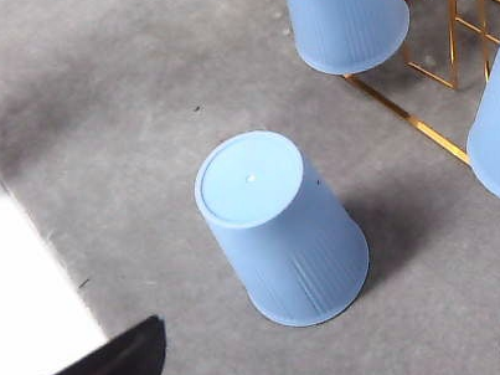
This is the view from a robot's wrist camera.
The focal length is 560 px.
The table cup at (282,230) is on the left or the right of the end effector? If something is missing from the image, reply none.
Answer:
Left
